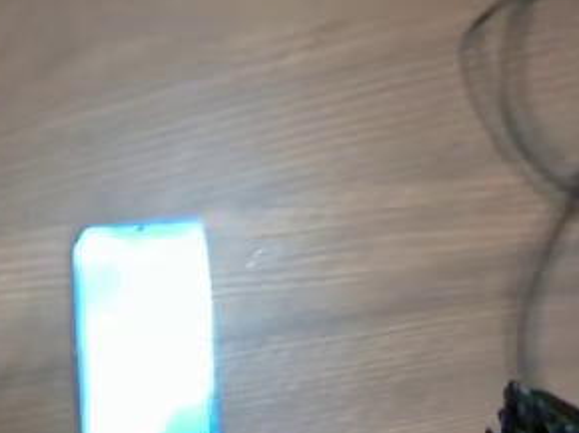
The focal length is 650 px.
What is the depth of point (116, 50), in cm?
43.0
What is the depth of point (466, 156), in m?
0.447
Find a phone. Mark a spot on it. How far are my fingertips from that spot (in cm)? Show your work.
Where the fingertips would meet: pixel (192, 414), depth ≈ 9.5 cm
Phone: pixel (142, 270), depth ≈ 38.9 cm
Forward = object depth - fingertip depth = 38.9 - 9.5 = 29.4 cm
Right of the fingertips ≈ -3.3 cm
Down from the fingertips ≈ 1.7 cm
Straight-line distance = sqrt(forward^2 + right^2 + down^2) = sqrt(29.4^2 + (-3.3)^2 + 1.7^2) = 29.6 cm
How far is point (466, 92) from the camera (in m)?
0.462
